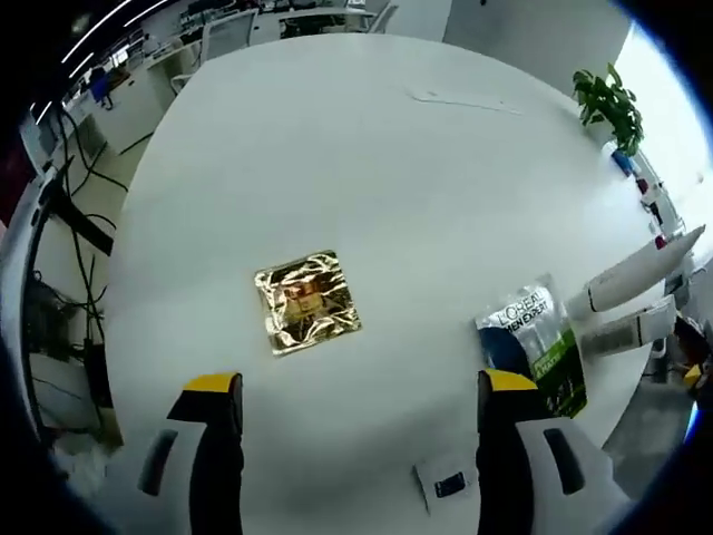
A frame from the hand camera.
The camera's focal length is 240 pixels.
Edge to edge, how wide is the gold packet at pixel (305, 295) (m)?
0.063 m.

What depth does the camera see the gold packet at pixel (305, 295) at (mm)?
165 mm.

